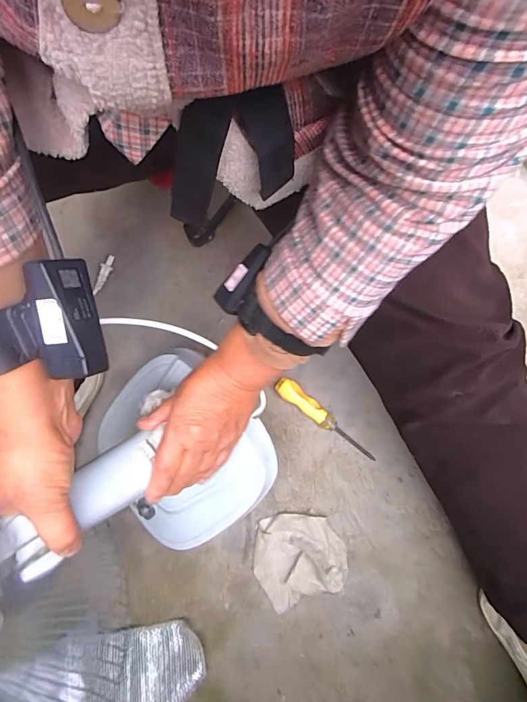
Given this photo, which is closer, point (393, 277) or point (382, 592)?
point (393, 277)

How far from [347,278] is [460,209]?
79 mm

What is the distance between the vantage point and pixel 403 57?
0.181 meters

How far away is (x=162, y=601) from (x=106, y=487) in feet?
1.001

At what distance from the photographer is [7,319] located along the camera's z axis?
236mm

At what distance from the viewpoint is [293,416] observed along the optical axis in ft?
1.994

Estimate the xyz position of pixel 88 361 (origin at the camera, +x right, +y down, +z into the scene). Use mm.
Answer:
(-104, 6, 235)

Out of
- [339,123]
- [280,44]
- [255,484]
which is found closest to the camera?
[280,44]

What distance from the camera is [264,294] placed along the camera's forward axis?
314 mm

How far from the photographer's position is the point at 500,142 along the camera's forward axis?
7.84 inches

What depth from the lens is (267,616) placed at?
1.800ft

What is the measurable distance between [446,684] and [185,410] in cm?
53.9

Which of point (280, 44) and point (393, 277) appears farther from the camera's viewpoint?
point (393, 277)

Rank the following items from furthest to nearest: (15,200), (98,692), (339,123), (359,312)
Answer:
(98,692)
(359,312)
(339,123)
(15,200)

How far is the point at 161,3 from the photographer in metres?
0.143

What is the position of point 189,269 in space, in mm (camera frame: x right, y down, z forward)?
(-124, -137, 658)

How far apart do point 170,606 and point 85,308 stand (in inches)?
19.31

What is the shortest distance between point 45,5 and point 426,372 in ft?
1.208

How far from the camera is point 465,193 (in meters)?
0.226

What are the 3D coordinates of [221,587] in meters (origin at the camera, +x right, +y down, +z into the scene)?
(-0.059, 0.330, 0.556)

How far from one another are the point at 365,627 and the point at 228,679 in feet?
0.642

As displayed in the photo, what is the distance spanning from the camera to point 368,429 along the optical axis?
60.3 cm
